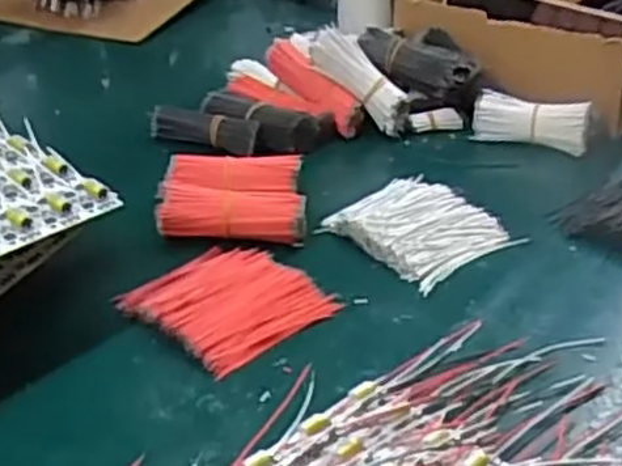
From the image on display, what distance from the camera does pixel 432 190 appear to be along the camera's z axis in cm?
59.1

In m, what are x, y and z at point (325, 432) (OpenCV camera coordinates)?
(0.007, 0.092, 0.400)

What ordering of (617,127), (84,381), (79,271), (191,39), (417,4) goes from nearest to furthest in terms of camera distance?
(84,381), (79,271), (617,127), (417,4), (191,39)

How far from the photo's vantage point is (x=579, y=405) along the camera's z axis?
1.382ft

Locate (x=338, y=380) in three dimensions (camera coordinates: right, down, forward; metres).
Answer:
(0.014, 0.075, 0.440)

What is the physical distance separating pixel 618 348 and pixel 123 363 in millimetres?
261

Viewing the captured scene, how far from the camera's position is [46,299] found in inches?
19.69

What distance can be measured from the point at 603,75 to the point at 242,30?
1.546 ft

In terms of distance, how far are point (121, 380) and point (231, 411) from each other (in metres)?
0.060

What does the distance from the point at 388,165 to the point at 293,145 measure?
7.4 cm

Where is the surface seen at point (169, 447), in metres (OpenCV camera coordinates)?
(-0.065, 0.098, 0.398)

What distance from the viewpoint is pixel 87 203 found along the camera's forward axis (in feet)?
1.474

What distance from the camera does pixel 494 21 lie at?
0.694m

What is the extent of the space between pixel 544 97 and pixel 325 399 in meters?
0.353

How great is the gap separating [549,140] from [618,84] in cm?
6.4

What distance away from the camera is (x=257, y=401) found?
1.402 feet

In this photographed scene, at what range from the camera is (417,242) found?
0.538 m

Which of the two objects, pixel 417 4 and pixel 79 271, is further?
pixel 417 4

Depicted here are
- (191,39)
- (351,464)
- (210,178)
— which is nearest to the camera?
(351,464)

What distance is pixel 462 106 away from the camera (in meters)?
0.702

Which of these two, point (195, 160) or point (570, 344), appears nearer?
point (570, 344)

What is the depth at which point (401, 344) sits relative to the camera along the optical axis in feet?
1.537

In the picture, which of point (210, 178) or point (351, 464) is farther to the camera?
point (210, 178)
